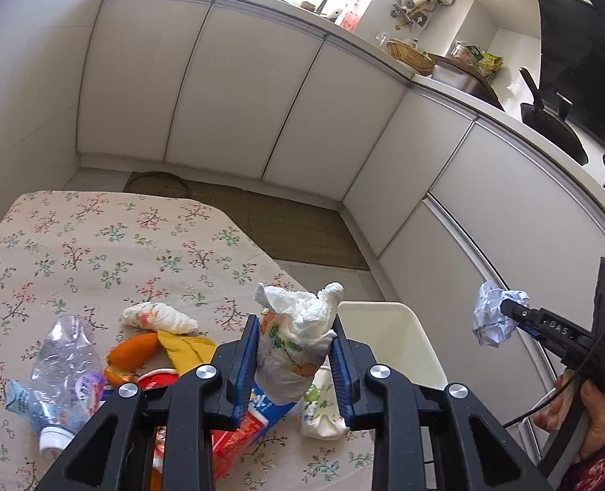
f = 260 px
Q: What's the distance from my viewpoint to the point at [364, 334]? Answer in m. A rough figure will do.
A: 0.53 metres.
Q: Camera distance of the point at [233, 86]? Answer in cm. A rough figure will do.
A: 77 centimetres.
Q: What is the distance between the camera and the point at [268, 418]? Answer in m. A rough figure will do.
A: 0.22 metres.
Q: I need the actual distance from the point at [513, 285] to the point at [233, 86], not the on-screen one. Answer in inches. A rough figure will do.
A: 41 inches.
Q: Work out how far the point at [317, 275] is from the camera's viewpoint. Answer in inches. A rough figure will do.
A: 36 inches.
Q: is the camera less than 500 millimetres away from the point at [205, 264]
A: Yes.
